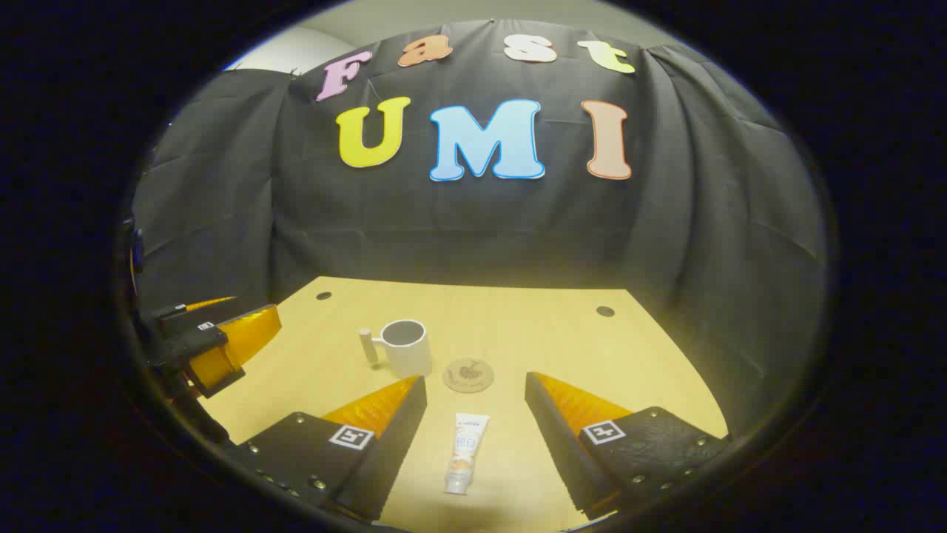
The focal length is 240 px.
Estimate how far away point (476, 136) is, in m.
0.57
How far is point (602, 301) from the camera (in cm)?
56.7
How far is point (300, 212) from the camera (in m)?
0.76
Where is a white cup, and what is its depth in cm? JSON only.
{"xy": [409, 356], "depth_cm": 31.1}
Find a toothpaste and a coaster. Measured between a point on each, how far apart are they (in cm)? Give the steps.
Toothpaste: at (471, 423), depth ≈ 26.2 cm
Coaster: at (468, 372), depth ≈ 35.3 cm
Offset in the image plane ≈ 4.5 cm
Depth offset = 35.3 - 26.2 = 9.1 cm
Total distance = sqrt(offset in the image plane^2 + depth offset^2) = sqrt(4.5^2 + 9.1^2) = 10.2 cm
